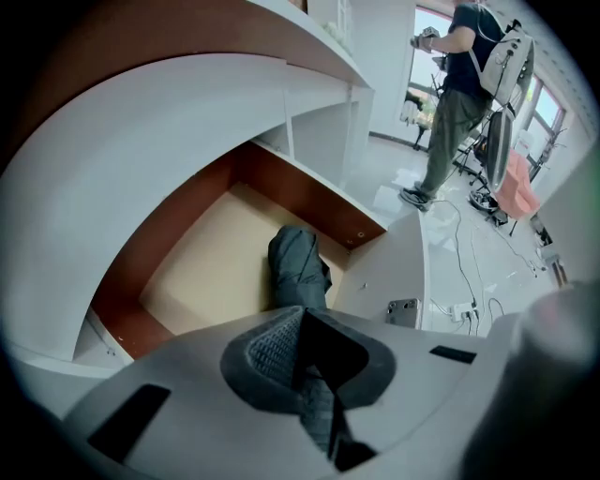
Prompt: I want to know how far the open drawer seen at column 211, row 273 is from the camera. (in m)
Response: About 0.185 m.

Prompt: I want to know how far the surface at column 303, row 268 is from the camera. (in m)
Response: About 0.151 m.

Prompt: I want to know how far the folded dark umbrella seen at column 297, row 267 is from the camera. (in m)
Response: About 0.152 m.

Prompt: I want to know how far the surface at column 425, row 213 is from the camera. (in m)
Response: About 1.010 m.

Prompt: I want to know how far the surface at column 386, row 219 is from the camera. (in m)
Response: About 0.956 m.

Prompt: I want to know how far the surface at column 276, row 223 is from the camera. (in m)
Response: About 0.255 m.

